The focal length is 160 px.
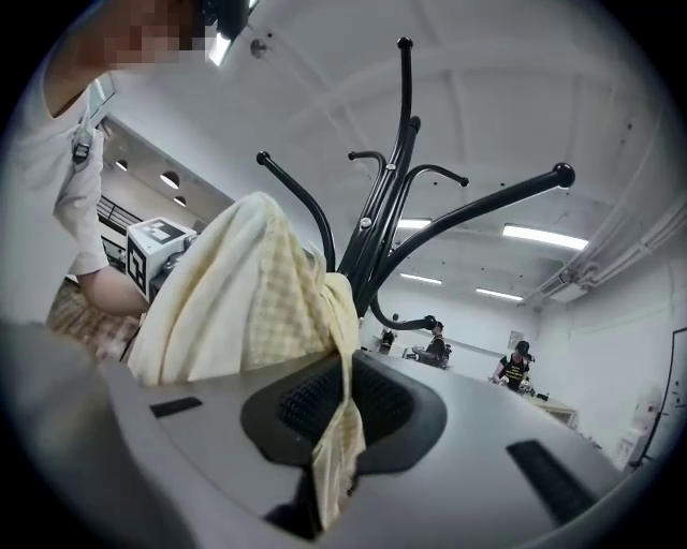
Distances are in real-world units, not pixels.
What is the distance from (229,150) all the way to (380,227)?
3.465 meters

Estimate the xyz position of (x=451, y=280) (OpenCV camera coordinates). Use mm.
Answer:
(3202, 173, 4542)

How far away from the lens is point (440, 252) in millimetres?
3704

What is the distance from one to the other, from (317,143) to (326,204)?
1511mm

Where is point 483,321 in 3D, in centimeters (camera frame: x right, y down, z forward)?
(398.4, 136.2, 387.0)

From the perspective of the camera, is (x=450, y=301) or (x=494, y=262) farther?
(x=450, y=301)

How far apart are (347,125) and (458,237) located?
289.1 centimetres

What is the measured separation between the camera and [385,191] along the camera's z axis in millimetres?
215

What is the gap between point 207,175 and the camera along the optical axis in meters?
1.924

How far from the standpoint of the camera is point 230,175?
2.200 meters

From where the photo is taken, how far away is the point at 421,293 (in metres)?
5.157

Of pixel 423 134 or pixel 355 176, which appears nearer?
pixel 423 134

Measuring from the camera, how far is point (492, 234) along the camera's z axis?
2.381 metres

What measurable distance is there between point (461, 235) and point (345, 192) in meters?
2.584

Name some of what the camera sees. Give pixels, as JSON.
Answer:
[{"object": "garment", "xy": [248, 288]}]

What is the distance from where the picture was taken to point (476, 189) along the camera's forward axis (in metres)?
1.951

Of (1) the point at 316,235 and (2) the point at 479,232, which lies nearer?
(2) the point at 479,232

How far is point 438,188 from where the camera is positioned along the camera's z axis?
2.302 m
